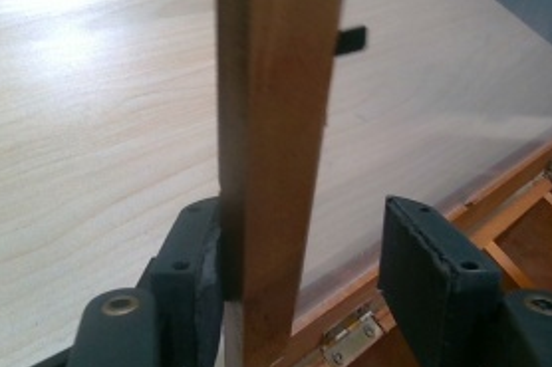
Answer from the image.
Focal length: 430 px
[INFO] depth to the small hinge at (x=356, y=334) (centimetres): 14.3
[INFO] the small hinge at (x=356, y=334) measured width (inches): 0.5
